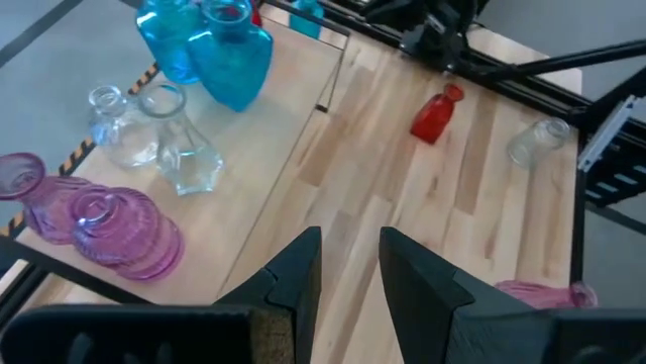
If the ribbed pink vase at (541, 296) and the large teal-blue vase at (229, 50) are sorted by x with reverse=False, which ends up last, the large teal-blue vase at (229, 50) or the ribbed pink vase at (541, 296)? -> The ribbed pink vase
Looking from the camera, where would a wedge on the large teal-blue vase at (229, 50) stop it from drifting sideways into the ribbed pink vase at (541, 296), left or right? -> Right
